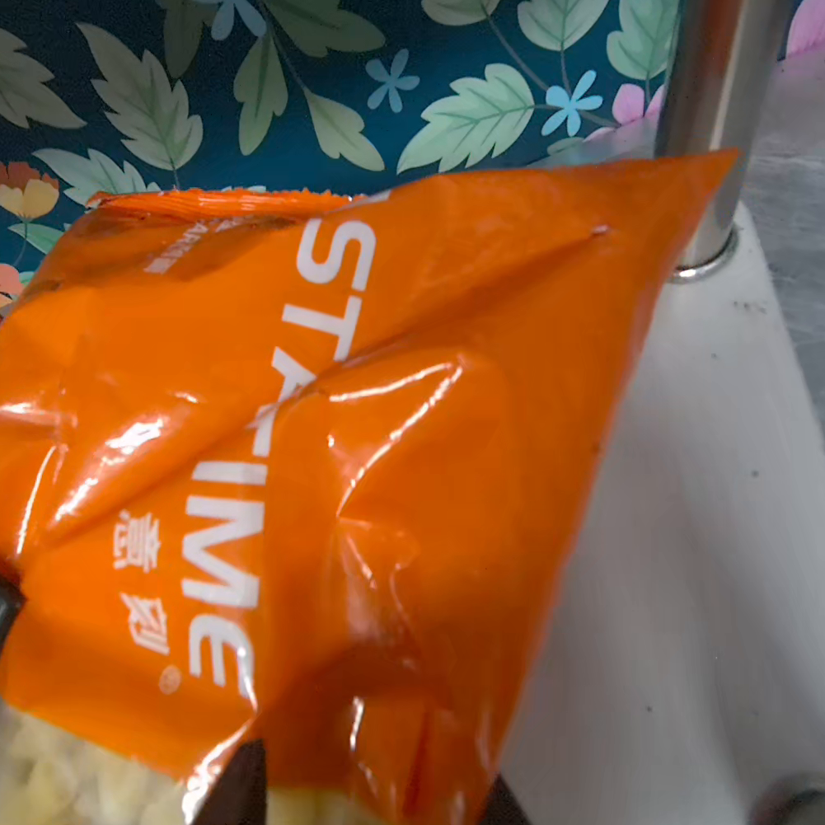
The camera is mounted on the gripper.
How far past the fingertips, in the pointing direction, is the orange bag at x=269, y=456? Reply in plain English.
The approach depth from the fingertips to the orange bag at x=269, y=456 is about 2.7 cm.

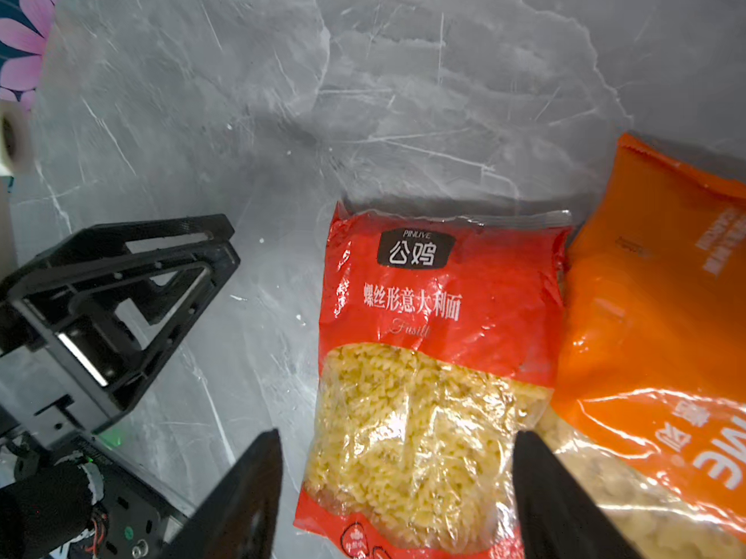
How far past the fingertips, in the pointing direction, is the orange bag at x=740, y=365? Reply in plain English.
The approach depth from the fingertips to the orange bag at x=740, y=365 is about 6.3 cm.

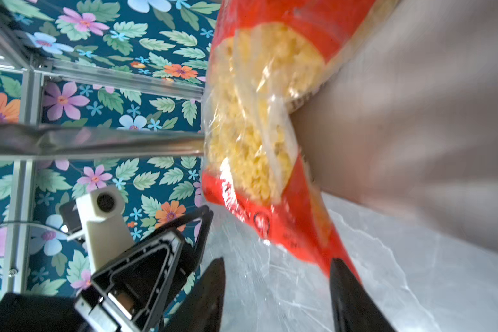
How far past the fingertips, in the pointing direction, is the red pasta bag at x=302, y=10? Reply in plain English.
The approach depth from the fingertips to the red pasta bag at x=302, y=10 is about 6.8 cm.

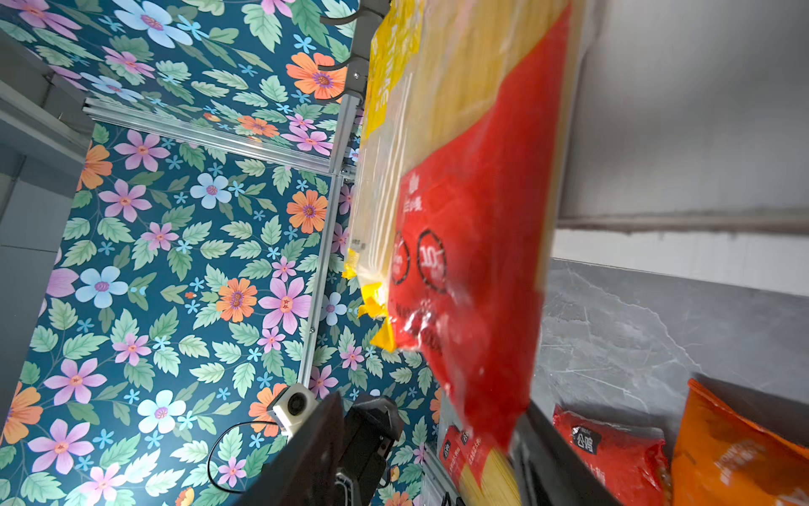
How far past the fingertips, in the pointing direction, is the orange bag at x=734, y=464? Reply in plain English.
The approach depth from the fingertips to the orange bag at x=734, y=464 is about 7.9 cm.

